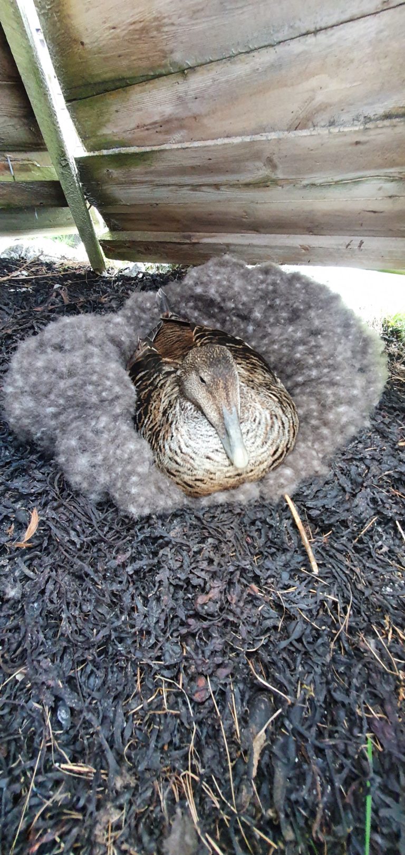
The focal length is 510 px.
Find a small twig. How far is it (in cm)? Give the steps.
Position in the image: (302, 533)
Edges: (285, 492), (317, 575)
Size in the image = sqrt((317 - 285)^2 + (575 - 492)^2) = 89 px
True size ≈ 11.7 cm
Depth = focal length * true size / size in the image = 510 * 11.7 / 89 = 67.0 cm
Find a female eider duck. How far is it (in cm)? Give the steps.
Position in the image: (209, 405)
Edges: (158, 292), (260, 477)
Size in the image = sqrt((260 - 158)^2 + (477 - 292)^2) = 211 px
True size ≈ 32.3 cm
Depth = focal length * true size / size in the image = 510 * 32.3 / 211 = 78.1 cm
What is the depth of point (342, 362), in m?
0.858
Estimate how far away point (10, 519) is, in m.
0.710
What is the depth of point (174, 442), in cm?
78.0
